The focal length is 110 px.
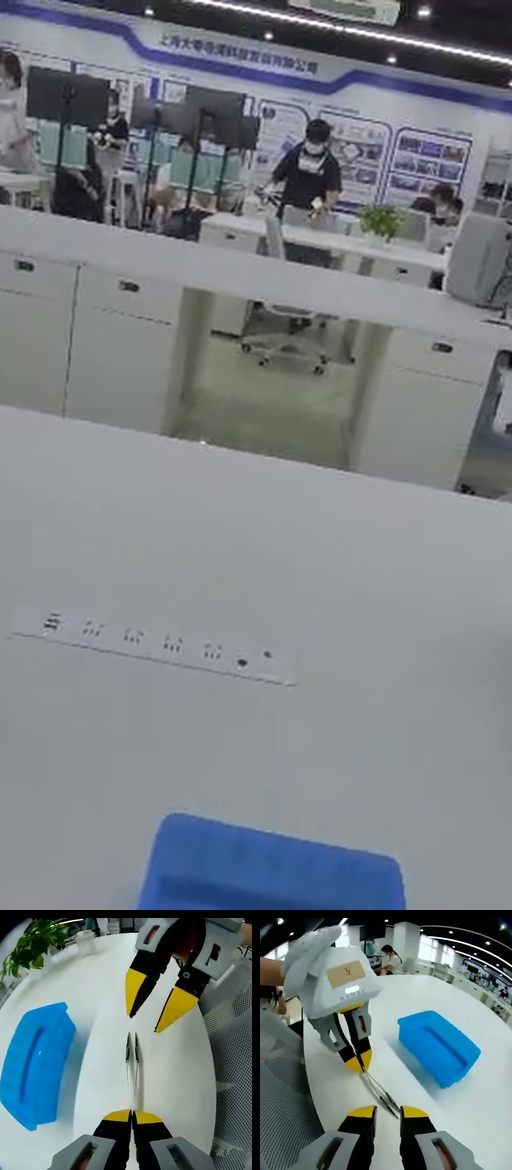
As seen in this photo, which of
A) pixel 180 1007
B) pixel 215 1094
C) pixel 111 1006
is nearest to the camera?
pixel 180 1007

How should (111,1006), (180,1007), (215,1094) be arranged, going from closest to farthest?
(180,1007) → (215,1094) → (111,1006)

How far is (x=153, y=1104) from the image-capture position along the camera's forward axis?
11.8cm

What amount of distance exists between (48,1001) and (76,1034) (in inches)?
7.00

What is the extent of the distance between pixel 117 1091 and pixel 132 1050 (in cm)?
5.7

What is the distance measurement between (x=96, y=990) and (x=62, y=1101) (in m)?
0.221

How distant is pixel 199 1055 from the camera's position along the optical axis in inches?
5.50

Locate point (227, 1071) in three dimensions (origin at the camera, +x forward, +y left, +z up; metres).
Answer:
(0.126, -0.165, -0.041)

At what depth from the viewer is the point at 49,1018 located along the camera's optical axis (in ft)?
0.526

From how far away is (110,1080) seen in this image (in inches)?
5.34

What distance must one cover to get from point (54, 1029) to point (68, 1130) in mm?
136

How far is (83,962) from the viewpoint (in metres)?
0.342

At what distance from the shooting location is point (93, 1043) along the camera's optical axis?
16.3 cm

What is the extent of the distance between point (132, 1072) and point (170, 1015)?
85 mm

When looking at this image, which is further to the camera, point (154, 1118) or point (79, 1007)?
point (79, 1007)

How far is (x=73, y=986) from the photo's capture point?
0.250 m

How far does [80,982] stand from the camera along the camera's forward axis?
254 mm

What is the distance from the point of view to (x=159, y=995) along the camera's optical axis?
202mm

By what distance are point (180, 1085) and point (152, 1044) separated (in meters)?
0.067

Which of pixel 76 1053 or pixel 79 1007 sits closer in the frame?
pixel 76 1053

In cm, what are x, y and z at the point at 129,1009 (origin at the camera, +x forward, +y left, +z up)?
(10.8, -0.3, 3.4)

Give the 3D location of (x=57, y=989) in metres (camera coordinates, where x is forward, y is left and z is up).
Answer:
(0.262, 0.204, 0.165)

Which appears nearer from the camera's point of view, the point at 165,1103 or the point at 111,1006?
the point at 165,1103
